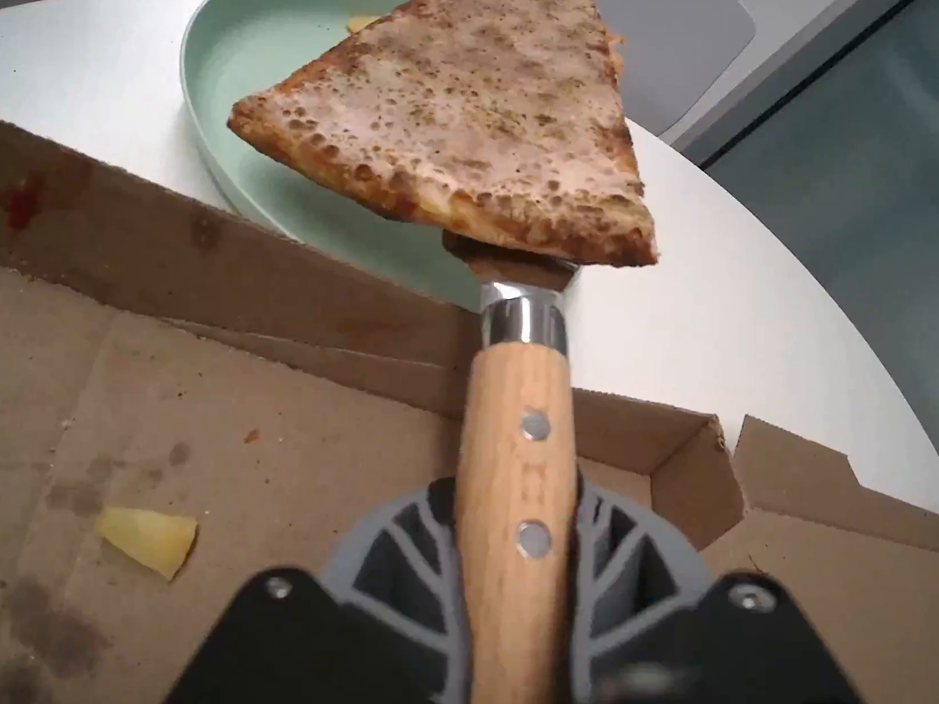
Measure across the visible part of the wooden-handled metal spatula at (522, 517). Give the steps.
Actual span ≈ 2.0 cm
Edge pixels: (455, 515), (574, 519)
Span in pixels = √((574 - 455)² + (519 - 515)²) = 119 px
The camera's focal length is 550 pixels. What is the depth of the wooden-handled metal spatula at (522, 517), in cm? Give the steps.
Distance from the camera = focal length · actual span / span in pixels = 550 · 2.0 / 119 = 9.2 cm
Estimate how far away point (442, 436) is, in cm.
18.0
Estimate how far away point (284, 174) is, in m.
0.19
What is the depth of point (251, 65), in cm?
20.7
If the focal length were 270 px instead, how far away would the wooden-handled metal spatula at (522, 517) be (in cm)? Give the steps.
Distance from the camera = focal length · actual span / span in pixels = 270 · 2.0 / 119 = 4.5 cm
